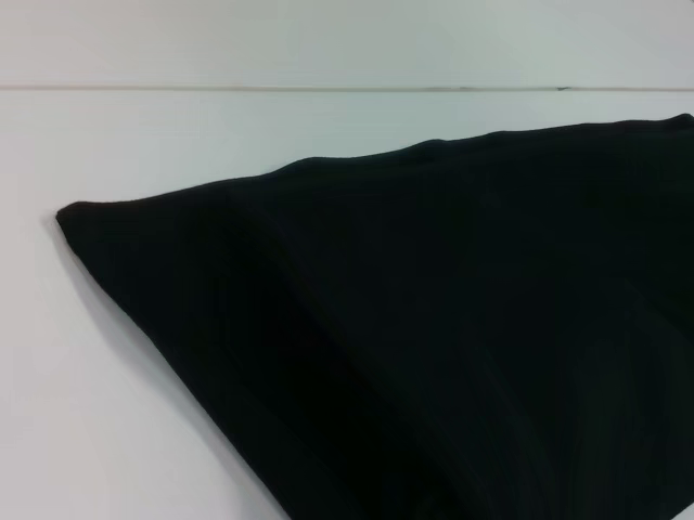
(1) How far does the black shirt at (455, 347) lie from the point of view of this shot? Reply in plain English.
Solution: 28.7cm, roughly.
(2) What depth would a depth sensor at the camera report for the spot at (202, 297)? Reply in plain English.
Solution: Close to 26.2cm.
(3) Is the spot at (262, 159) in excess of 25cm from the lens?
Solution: Yes.
